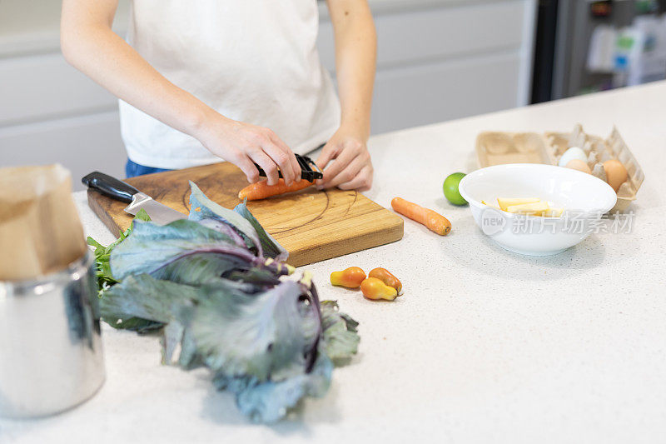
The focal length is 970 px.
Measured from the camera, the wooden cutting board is 1.50 m away.
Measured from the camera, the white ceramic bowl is 1.46 m away.
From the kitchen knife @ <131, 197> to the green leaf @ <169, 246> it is 0.37 m.
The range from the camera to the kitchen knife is 1.49 m.
